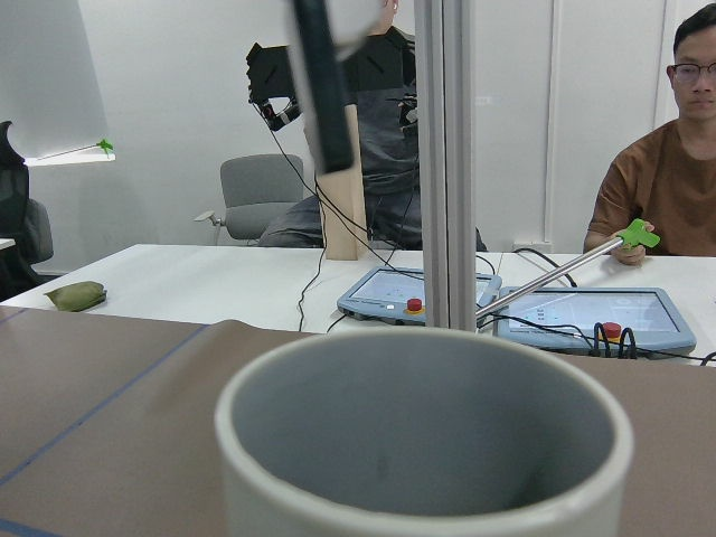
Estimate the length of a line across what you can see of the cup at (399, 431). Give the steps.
Physical size ~ 8.7 cm
Edges: (216, 431), (631, 431)
Size in pixels = 631 - 216 = 415 px
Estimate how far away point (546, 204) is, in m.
2.434
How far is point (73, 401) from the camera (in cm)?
65.2
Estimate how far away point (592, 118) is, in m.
2.257
